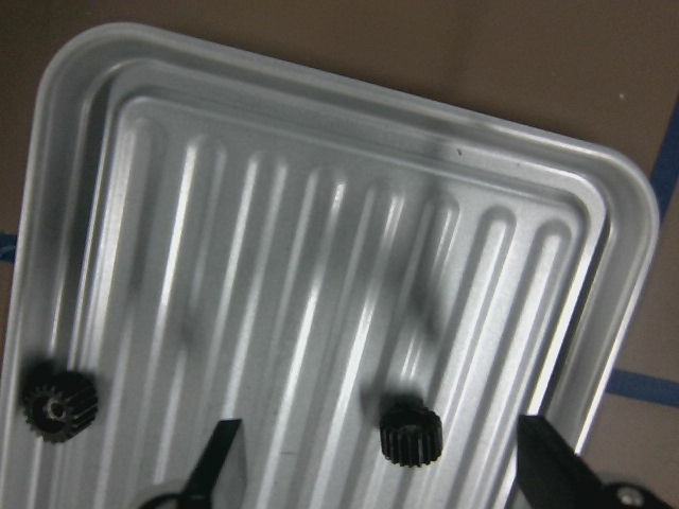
Say how the jaws should travel, in their own frame, to arrive at the ribbed metal tray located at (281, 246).
32 mm to the left, then 59 mm up, then 16 mm forward
The dark toothed gear located at (59, 402) sideways from the fingers: how far?
106 mm to the left
